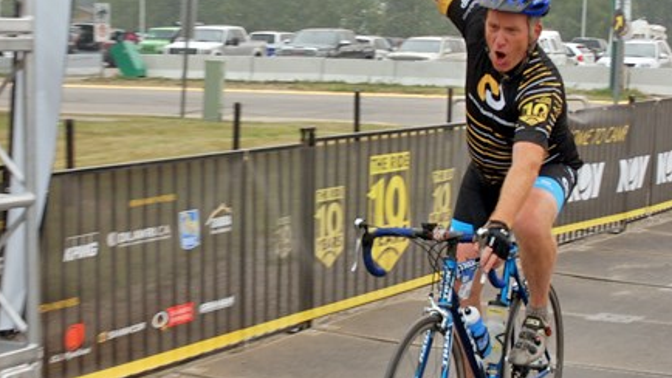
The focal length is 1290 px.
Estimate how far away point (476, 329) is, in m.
5.582
